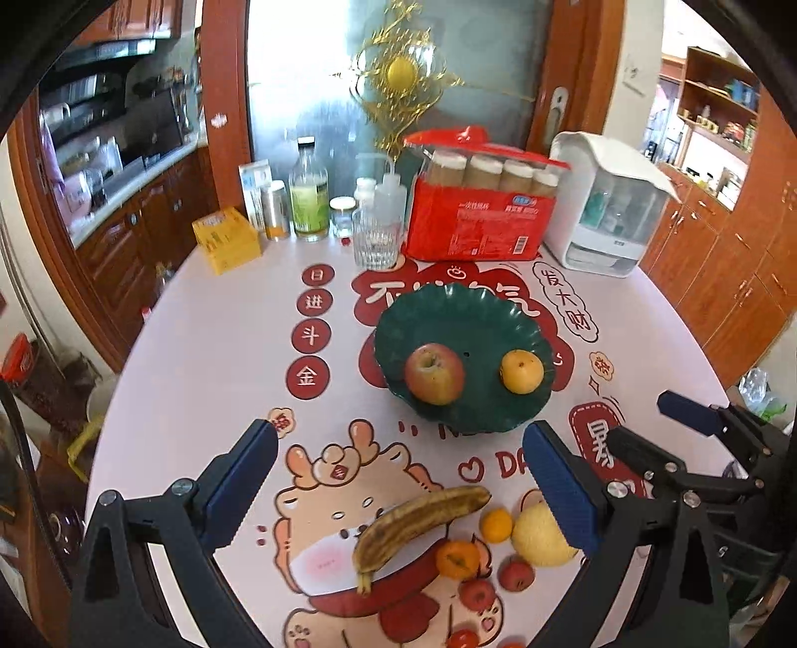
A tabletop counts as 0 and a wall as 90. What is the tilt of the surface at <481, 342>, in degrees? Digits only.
0
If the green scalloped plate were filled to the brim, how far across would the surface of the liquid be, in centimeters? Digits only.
22.1
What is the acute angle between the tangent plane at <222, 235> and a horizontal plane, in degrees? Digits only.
2
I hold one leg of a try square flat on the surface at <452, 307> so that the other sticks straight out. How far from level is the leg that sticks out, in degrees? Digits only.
69
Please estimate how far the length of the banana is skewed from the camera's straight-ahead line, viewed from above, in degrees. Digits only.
47
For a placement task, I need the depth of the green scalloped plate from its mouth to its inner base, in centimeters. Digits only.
1.8
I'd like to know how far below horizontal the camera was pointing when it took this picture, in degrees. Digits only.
46
